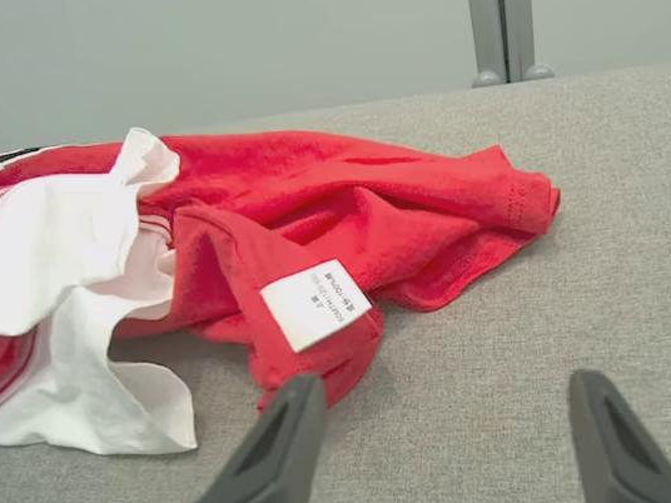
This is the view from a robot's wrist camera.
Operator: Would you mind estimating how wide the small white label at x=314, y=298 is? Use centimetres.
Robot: about 3.2 cm
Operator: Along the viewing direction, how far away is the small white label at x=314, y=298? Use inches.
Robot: about 8.8 in
